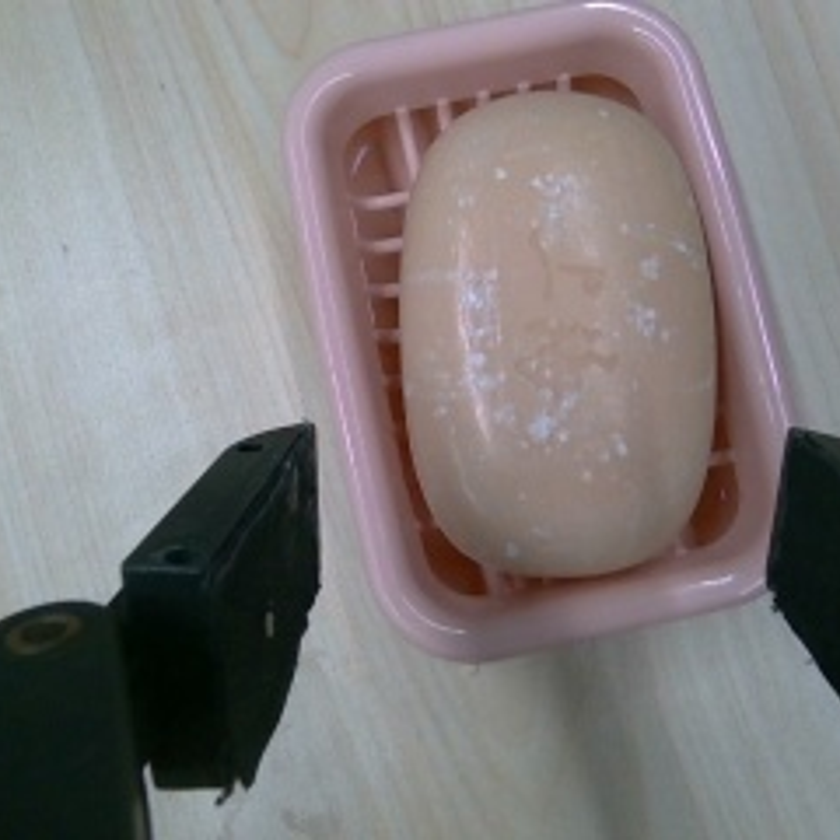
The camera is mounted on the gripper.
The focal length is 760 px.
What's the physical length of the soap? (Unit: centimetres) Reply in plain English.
In real life, the soap is about 8.9 centimeters long.
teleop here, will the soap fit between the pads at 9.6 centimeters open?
Yes
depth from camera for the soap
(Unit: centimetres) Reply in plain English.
The soap has a depth from the camera of 13.2 centimeters.
